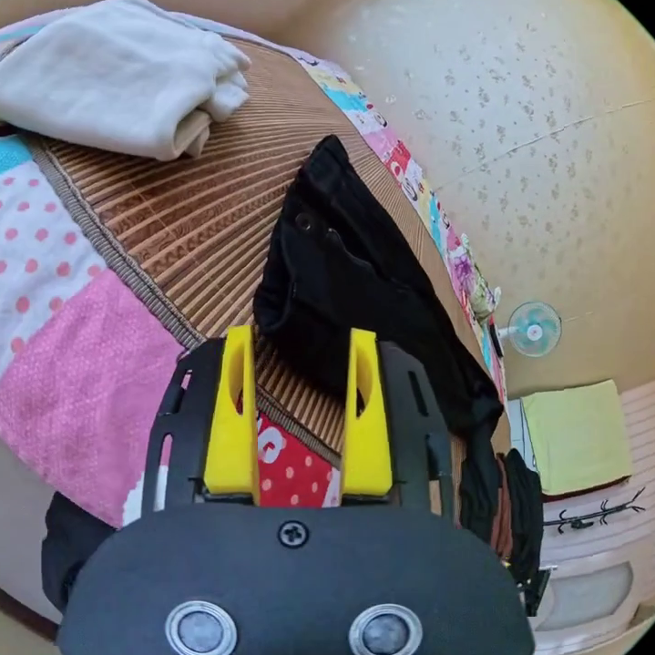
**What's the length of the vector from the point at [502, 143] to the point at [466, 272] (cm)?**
My estimate is 93.9 cm.

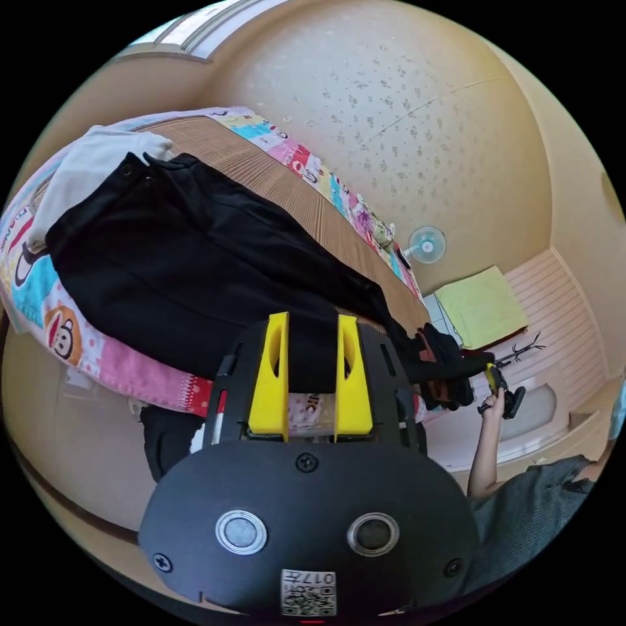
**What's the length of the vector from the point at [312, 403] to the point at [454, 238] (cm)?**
My estimate is 262.1 cm.

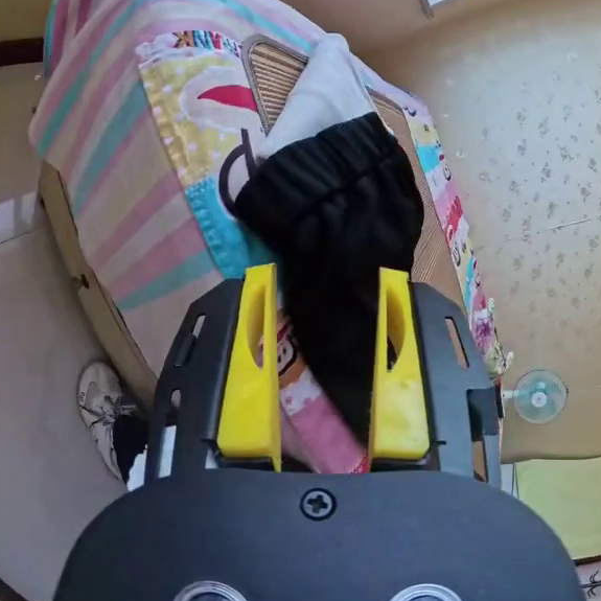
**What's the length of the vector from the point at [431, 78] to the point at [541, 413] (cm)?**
My estimate is 255.2 cm.

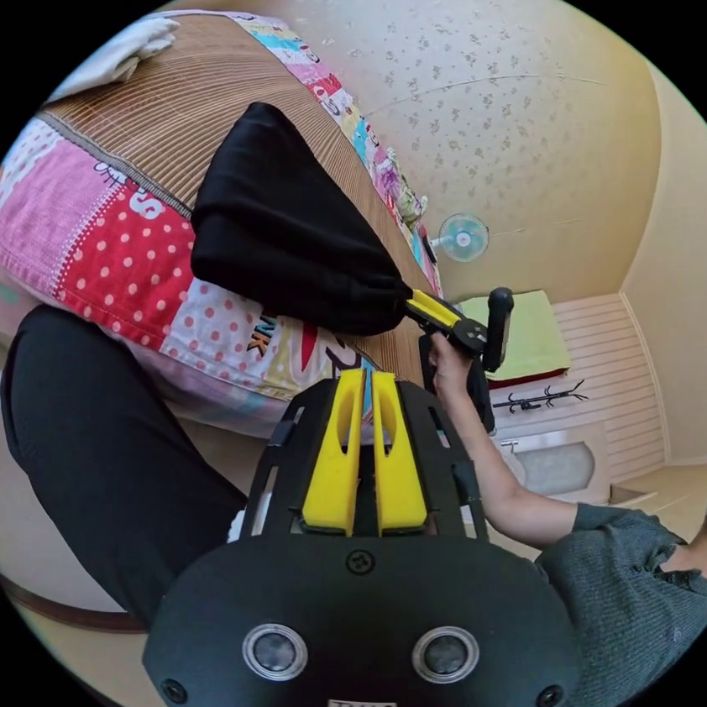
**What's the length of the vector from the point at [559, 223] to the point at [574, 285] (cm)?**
My estimate is 108.0 cm.

